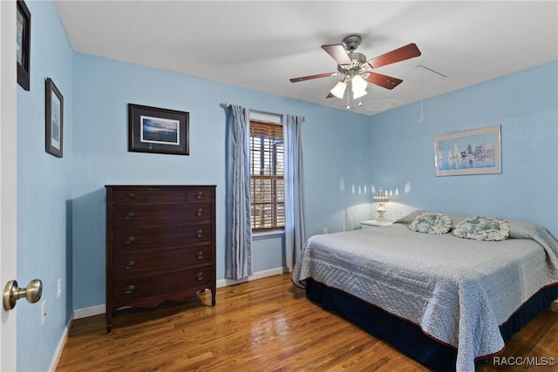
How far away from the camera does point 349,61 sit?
2.21 meters

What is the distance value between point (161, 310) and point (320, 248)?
5.61 feet

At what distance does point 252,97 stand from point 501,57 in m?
2.71

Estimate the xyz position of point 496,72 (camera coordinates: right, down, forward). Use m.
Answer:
(2.45, -1.28, 3.04)

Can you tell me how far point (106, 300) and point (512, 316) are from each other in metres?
3.17

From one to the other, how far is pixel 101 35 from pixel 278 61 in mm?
1563

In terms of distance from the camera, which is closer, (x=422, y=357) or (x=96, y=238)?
(x=422, y=357)

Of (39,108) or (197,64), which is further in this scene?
(197,64)

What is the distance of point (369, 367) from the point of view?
185 centimetres

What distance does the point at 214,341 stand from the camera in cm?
215

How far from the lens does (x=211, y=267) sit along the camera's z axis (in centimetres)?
273

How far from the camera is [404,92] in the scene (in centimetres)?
367

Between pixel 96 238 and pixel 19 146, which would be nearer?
pixel 19 146

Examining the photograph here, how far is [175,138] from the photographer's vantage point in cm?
301

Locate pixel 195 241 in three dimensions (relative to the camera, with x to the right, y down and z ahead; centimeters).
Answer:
(-81, 55, 264)

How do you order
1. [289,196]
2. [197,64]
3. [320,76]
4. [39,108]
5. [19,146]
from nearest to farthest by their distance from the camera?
[19,146]
[39,108]
[320,76]
[197,64]
[289,196]

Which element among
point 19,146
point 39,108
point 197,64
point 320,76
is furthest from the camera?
point 197,64

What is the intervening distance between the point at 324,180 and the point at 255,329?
247 cm

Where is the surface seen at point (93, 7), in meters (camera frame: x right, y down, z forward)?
(-1.33, -1.28, 1.94)

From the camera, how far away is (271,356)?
6.46 feet

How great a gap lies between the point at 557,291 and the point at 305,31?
11.4 feet

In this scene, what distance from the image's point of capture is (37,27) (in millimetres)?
1569

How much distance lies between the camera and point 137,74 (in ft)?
9.24
